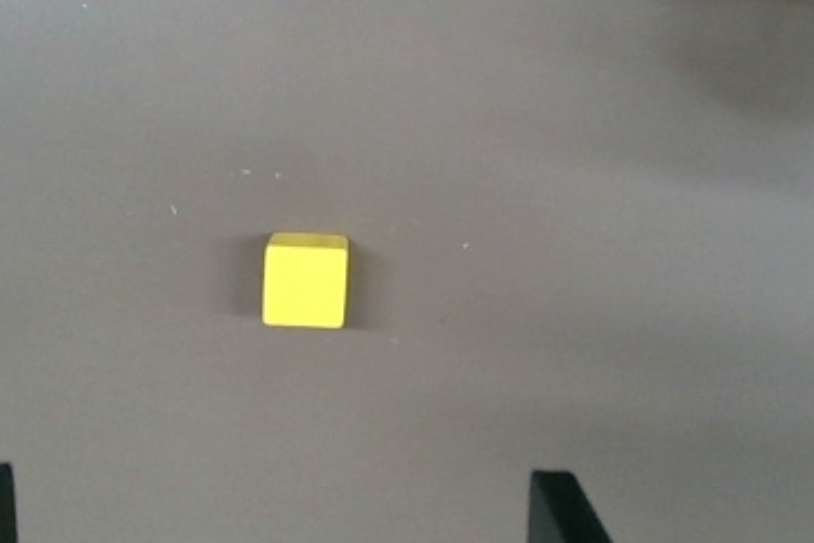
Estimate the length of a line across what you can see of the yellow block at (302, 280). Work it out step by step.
Actual size: about 5.3 cm
Endpoints: (261, 280), (349, 280)
Apparent size = 349 - 261 = 88 px
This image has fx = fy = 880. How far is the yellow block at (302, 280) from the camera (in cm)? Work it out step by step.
Distance from the camera = focal length * actual size / apparent size = 880 * 5.3 / 88 = 53.0 cm
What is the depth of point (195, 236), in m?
0.58
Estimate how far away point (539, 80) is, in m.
0.56
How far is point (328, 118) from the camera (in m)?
0.56
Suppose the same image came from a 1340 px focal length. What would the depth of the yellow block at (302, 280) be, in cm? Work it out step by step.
Distance from the camera = focal length * actual size / apparent size = 1340 * 5.3 / 88 = 80.7 cm
